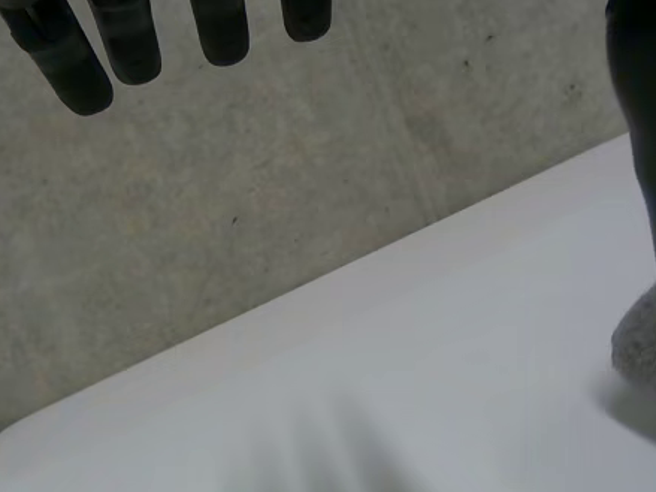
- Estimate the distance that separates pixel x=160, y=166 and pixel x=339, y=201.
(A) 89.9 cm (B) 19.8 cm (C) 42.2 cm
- B
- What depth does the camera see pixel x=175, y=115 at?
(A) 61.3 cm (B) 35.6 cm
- A
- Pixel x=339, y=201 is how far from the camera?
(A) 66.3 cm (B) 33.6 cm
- A
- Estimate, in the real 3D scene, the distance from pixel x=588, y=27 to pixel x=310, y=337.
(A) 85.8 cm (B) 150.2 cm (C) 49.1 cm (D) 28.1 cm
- C
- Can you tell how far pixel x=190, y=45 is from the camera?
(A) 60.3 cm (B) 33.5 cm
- A
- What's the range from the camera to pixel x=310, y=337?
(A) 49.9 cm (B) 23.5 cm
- A
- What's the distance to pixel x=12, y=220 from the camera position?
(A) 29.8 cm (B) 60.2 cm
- B
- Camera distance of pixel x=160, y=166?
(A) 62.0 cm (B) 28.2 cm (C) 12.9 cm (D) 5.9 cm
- A
